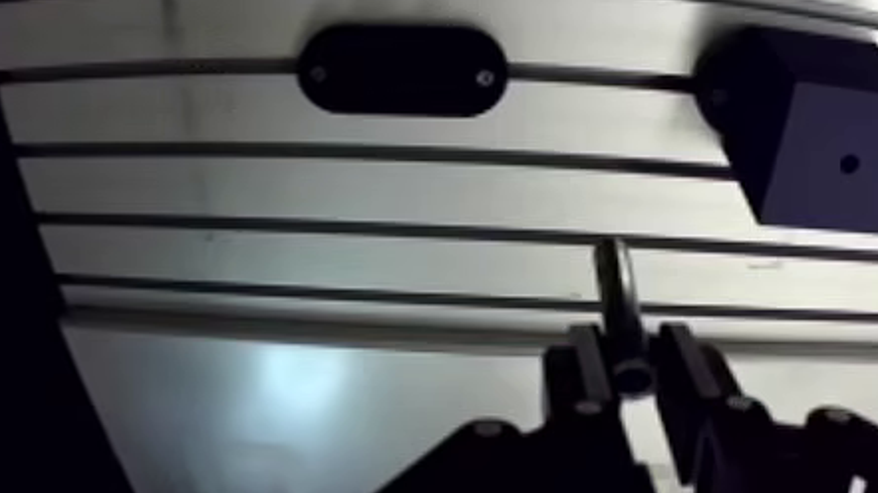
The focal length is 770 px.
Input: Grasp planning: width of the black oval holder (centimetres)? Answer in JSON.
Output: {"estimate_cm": 4}
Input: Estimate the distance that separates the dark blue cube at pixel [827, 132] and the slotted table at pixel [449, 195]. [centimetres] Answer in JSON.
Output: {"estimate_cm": 20}
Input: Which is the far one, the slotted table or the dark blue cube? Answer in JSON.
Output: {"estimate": "slotted table"}
